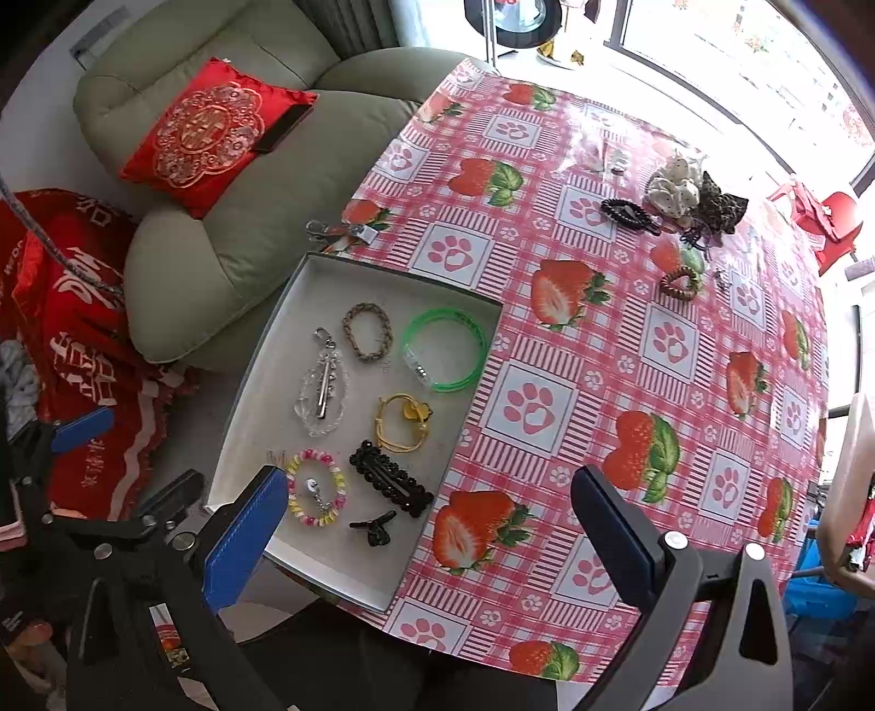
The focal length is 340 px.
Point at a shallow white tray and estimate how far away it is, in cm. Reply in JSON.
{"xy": [335, 556], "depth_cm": 27.6}
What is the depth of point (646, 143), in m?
0.355
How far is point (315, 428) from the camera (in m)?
0.304
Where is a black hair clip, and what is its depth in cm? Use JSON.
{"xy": [387, 477], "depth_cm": 28.3}
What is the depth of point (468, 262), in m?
0.334
